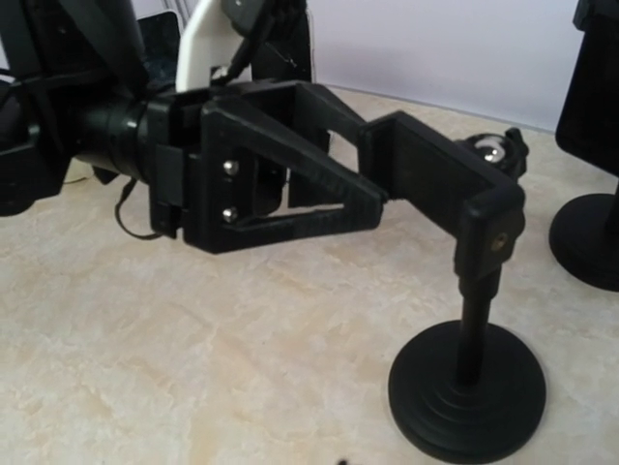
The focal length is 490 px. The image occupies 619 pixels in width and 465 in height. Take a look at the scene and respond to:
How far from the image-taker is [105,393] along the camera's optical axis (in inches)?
15.51

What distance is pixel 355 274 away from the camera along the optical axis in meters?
0.441

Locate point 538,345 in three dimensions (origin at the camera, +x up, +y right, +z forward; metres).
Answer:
(-0.086, 0.179, 0.352)

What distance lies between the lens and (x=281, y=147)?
188 mm

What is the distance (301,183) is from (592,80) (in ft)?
0.691

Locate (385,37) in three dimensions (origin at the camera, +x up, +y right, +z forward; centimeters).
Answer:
(26.4, 10.9, 63.6)

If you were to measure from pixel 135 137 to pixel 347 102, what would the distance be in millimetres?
473

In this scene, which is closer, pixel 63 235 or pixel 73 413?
pixel 73 413

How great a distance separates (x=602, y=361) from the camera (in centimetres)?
32.9

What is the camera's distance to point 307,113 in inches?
9.70

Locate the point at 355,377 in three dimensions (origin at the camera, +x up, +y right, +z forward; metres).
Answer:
(-0.109, 0.039, 0.366)

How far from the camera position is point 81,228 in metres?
0.578

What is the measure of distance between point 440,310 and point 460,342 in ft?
0.346

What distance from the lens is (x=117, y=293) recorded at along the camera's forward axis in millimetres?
481

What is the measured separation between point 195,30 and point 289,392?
0.876 feet

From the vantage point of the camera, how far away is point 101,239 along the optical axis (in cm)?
55.2

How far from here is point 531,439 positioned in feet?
0.989

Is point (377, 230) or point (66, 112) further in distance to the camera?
point (377, 230)

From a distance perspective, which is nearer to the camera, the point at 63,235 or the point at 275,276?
the point at 275,276

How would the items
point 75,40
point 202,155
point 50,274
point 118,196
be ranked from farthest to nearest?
point 118,196 → point 50,274 → point 75,40 → point 202,155

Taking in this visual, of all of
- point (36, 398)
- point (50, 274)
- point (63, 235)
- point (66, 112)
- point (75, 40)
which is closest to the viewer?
point (75, 40)

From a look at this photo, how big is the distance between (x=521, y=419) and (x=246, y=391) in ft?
0.667

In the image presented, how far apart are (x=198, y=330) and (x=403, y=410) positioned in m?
0.194
